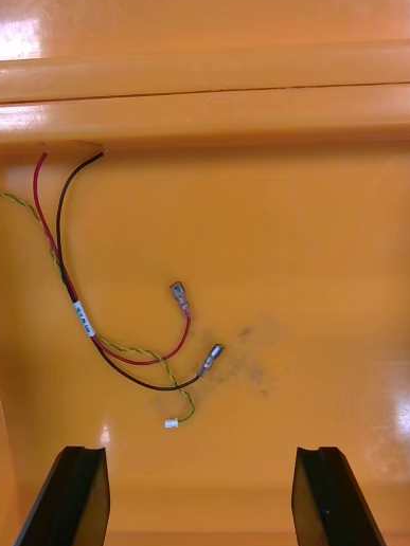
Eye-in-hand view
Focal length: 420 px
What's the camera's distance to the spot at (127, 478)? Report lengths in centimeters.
28.8 cm
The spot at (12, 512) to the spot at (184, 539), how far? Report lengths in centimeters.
12.1 cm
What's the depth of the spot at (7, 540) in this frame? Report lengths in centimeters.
28.6 cm
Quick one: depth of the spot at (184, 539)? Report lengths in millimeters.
296 mm
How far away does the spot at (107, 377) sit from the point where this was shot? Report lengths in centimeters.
26.6 cm
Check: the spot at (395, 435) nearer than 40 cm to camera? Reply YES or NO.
YES
